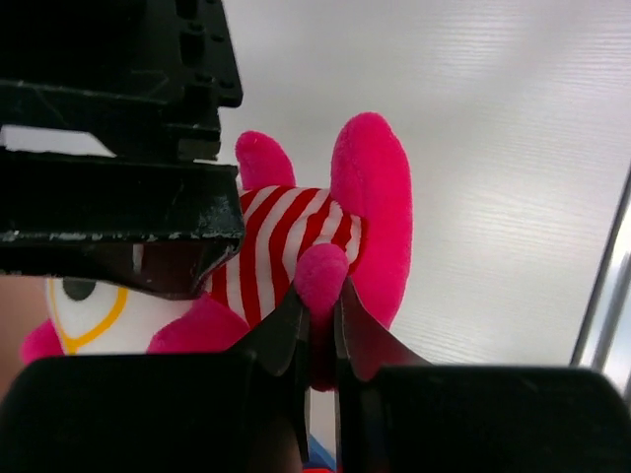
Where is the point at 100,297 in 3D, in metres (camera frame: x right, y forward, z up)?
(-0.089, 0.155, -0.024)

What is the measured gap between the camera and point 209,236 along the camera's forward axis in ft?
0.30

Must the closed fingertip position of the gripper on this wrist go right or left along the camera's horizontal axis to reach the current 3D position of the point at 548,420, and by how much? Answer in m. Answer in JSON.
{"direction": "right", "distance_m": 0.017}

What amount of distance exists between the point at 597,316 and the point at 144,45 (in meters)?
0.39

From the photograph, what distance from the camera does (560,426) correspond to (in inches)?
1.19

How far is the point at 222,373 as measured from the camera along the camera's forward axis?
0.04 m

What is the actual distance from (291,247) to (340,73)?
0.27 metres

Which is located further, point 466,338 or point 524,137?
point 466,338

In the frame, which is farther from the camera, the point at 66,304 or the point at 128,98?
the point at 66,304

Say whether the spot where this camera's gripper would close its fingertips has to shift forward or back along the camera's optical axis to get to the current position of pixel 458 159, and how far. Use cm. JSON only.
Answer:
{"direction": "forward", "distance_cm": 19.8}

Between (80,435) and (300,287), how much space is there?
0.09 m

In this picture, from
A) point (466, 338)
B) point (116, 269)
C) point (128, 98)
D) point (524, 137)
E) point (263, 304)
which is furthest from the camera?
point (466, 338)

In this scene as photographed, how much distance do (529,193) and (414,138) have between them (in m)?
0.11

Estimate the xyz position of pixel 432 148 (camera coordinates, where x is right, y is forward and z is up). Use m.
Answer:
(0.103, 0.353, 0.082)

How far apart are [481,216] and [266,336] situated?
308mm

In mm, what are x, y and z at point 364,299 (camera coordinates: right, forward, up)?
(17, 147, -24)

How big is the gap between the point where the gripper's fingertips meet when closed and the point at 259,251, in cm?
2.8

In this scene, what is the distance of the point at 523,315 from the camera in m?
0.35

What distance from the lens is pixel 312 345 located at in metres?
0.11

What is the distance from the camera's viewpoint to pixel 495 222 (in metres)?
0.35

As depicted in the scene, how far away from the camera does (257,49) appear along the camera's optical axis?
1.278ft

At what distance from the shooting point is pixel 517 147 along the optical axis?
1.089 feet

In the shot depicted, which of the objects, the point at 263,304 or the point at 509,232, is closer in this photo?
the point at 263,304

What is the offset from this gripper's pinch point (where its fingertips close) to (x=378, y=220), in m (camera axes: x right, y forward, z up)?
(0.022, 0.004, 0.026)

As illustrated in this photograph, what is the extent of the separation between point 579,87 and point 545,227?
0.12 metres

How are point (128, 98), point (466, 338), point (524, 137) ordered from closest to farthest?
point (128, 98) < point (524, 137) < point (466, 338)

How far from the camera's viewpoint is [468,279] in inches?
14.15
